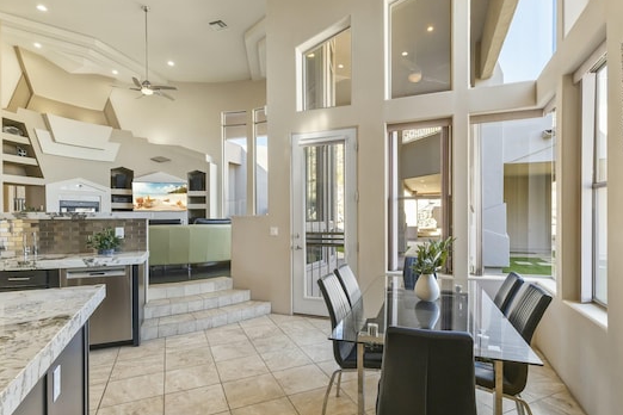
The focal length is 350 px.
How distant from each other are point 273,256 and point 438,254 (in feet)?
8.98

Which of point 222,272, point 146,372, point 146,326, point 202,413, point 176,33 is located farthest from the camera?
point 176,33

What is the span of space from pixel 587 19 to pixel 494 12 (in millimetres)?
1761

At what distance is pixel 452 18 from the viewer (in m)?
3.86

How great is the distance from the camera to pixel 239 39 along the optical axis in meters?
7.74

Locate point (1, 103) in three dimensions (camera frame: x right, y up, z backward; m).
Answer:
(-6.49, 2.18, -7.57)

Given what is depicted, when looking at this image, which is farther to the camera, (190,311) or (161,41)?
(161,41)

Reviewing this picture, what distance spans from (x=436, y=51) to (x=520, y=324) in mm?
3271

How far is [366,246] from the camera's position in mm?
4126

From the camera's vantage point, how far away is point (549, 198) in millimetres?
3414

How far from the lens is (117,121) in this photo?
408 inches

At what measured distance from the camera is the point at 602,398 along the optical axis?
78.0 inches

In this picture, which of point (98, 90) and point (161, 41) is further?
point (98, 90)

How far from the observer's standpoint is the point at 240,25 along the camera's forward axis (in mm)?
7146

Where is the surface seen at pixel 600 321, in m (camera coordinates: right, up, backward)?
(1.87, -0.74, -2.15)

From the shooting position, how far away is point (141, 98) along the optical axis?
10524 millimetres

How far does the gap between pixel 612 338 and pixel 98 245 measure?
4.27 meters

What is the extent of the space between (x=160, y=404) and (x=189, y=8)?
6590 millimetres

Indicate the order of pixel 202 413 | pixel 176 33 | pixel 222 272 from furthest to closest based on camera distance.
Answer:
pixel 176 33, pixel 222 272, pixel 202 413

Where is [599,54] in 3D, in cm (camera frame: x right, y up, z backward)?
(198, 105, -235)

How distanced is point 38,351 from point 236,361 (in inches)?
93.7

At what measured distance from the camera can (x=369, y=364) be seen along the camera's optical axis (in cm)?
211

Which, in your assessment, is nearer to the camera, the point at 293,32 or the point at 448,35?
the point at 448,35
